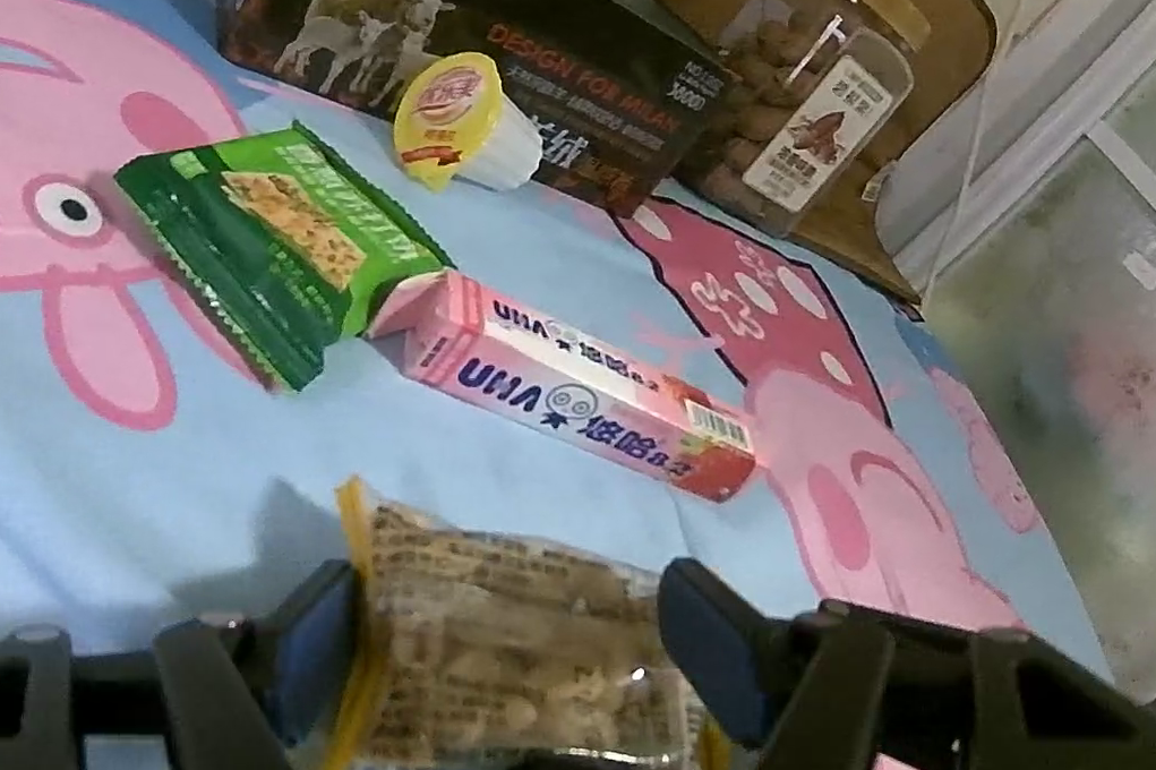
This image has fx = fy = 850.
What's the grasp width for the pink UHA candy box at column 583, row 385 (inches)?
Around 1.1 inches across.

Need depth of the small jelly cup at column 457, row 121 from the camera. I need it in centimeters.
I'd say 27.2 centimeters.

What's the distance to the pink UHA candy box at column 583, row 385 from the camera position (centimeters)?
It's 22.0 centimeters away.

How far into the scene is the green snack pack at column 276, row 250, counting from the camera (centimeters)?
About 17.9 centimeters from the camera.

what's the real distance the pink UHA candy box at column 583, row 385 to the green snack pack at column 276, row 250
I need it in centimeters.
It comes to 8.7 centimeters.

